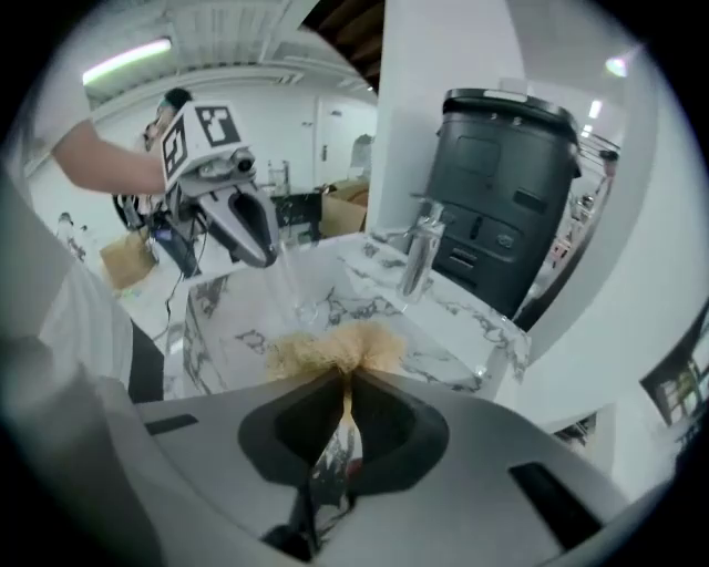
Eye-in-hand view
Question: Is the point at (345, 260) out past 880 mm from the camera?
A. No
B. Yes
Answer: A.

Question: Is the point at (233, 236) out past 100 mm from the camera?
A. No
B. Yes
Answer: B.

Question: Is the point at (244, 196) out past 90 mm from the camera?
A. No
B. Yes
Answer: B.

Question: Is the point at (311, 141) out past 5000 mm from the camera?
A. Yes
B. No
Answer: B.

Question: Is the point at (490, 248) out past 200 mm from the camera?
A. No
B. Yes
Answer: B.

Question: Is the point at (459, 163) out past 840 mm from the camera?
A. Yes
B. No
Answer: B.

